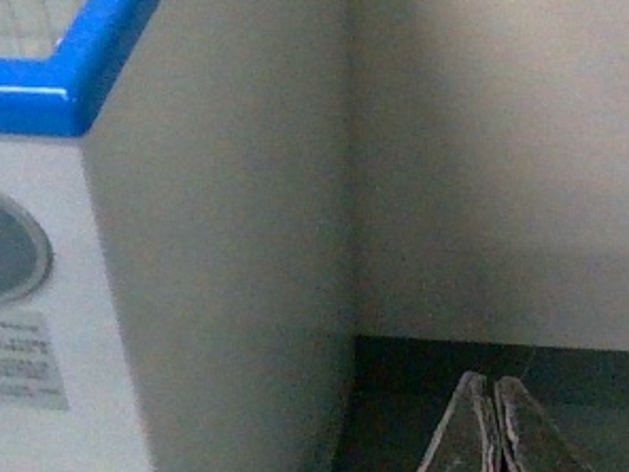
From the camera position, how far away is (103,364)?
45.6 cm

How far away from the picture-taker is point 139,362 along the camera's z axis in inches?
18.25

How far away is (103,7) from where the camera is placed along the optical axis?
15.65 inches

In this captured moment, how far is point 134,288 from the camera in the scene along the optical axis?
44.8cm

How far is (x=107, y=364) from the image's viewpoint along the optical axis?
17.92 inches

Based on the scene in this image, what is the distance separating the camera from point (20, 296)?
0.439 metres

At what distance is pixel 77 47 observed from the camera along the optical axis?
380mm

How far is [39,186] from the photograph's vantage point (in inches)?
15.61

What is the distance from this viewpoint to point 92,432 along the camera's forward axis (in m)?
0.488

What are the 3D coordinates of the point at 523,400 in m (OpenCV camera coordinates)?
(0.023, 0.018, 0.090)

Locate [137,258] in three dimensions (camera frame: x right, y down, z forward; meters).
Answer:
(-0.089, 0.011, 0.447)

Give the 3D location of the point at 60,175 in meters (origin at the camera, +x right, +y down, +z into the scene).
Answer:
(-0.112, -0.027, 0.391)
